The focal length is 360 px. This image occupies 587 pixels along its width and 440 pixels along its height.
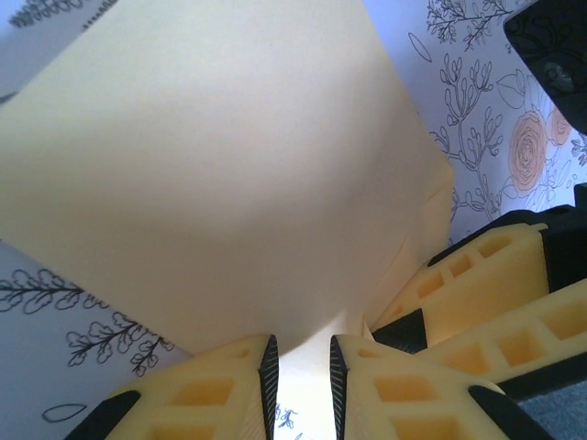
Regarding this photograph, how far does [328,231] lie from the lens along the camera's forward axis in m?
0.104

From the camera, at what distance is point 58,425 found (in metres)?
0.070

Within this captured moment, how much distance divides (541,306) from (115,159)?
0.320 feet

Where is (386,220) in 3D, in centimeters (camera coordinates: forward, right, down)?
(11.8, 3.0, 0.0)

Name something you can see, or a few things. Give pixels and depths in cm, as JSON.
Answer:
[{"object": "paper", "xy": [230, 165], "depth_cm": 8.3}]

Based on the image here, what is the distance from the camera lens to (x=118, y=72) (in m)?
0.067

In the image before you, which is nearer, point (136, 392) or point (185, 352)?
point (136, 392)

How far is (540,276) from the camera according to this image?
0.345 ft

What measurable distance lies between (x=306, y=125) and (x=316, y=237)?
31mm

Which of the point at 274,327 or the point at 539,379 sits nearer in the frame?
the point at 539,379

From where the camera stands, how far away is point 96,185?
0.222 feet

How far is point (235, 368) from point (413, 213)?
0.083 m

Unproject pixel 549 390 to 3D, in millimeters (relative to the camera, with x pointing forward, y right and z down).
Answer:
(64, 46, 31)

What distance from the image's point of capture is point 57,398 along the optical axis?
2.72 inches

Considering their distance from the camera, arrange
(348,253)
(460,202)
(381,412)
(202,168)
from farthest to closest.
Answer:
(460,202)
(348,253)
(202,168)
(381,412)

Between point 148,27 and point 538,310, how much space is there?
0.340 feet

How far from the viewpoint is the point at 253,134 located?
0.282ft

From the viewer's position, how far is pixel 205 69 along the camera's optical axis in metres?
0.077
